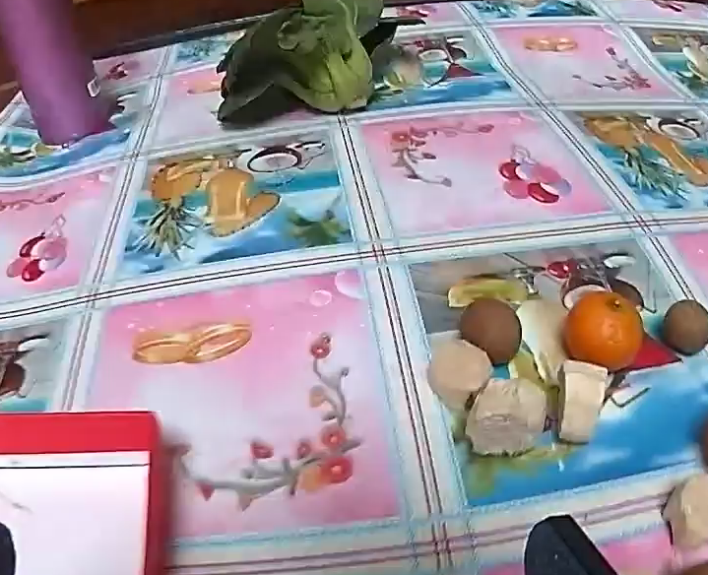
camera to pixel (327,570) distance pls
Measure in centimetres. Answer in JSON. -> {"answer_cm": 17.8}
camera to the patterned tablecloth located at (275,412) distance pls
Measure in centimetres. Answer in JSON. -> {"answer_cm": 22.8}
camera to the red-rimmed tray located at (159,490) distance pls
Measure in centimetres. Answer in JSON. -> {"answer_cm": 18.1}
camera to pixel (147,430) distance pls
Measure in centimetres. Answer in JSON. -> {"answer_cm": 19.6}
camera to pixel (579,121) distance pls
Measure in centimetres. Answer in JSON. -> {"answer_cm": 39.2}
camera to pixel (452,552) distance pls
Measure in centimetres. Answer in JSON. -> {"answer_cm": 18.1}
